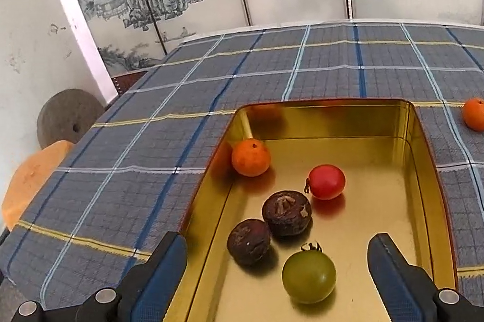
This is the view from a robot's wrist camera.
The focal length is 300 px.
If the arm drove the camera straight at either of the smooth round green tomato @ x=307, y=271 or the orange @ x=251, y=158 at the same speed, which would leave less time to stop before impact?

The smooth round green tomato

Suppose the orange @ x=251, y=158 and the smooth round green tomato @ x=307, y=271 were shifted, keeping their distances from the camera, so it looked straight through both. Which would be at the back, the orange @ x=251, y=158 or the smooth round green tomato @ x=307, y=271?

The orange

Were the photo printed and hung upside down on a wall, which of the smooth round green tomato @ x=307, y=271 or the orange @ x=251, y=158 would be seen nearer the floor?

The orange

Counting pixel rows from the top of the image, which of the smooth round green tomato @ x=307, y=271 or the orange @ x=251, y=158 has the lower row index?

The orange

